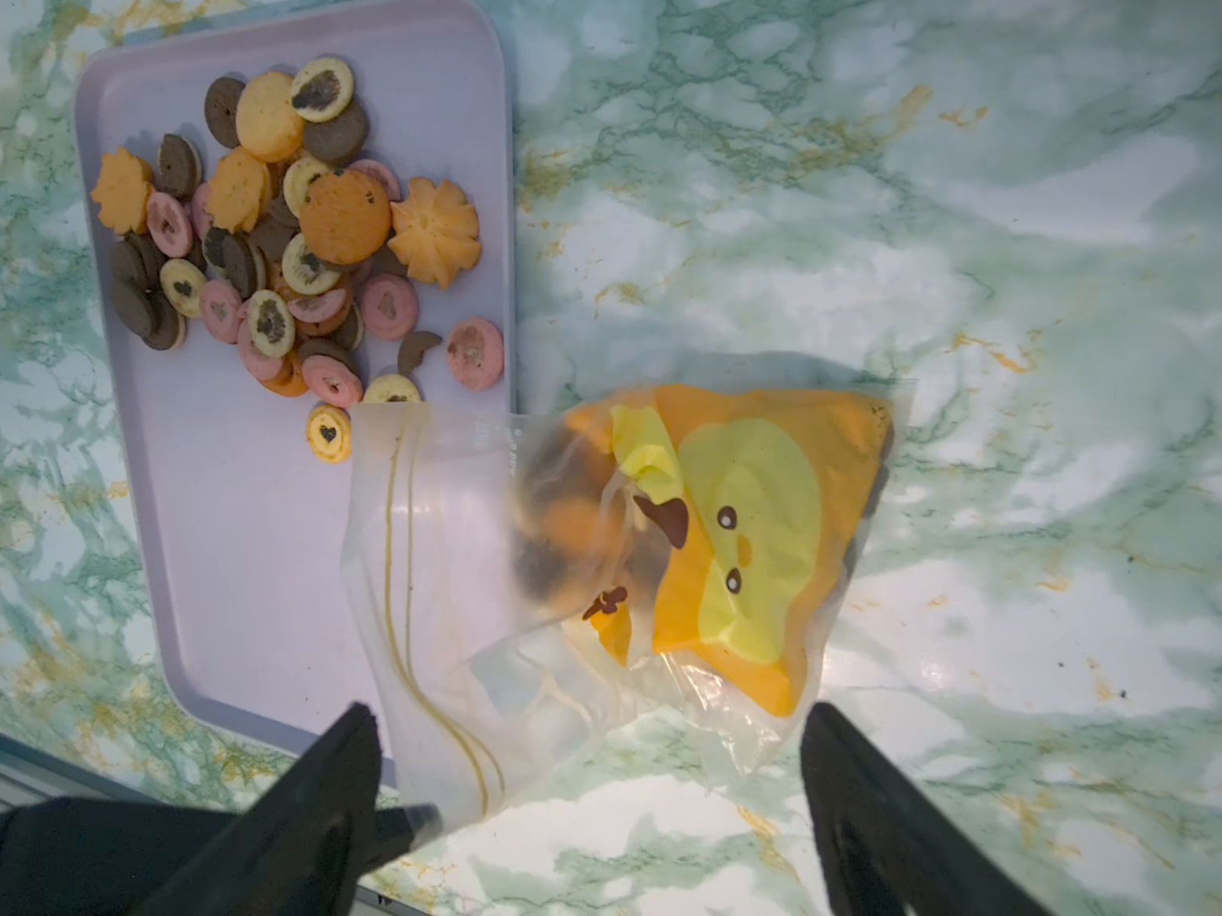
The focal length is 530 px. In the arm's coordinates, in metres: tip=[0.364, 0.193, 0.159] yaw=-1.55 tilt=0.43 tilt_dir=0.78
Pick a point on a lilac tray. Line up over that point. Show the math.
Lilac tray: at (250, 543)
Spot straight below the gripper: (657, 552)
Error right in the picture ≈ -0.254 m
Error up in the picture ≈ -0.048 m
Picture right, in the arm's axes = (cos(yaw), sin(yaw)) = (cos(-1.55), sin(-1.55)) = (0.021, -1.000)
Picture up, in the arm's axes = (-sin(yaw), cos(yaw)) = (1.000, 0.021)
Move = error right × picture right + error up × picture up = -0.254 × (0.021, -1.000) + (-0.048) × (1.000, 0.021) = (-0.053, 0.253) m
New position = tip + move = (0.364, 0.193) + (-0.053, 0.253) = (0.311, 0.446) m
Length of the move = √((-0.053)² + 0.253²) = 0.258 m
Lined up to begin with (within 0.02 m)? 0.258 ≥ 0.02, so no
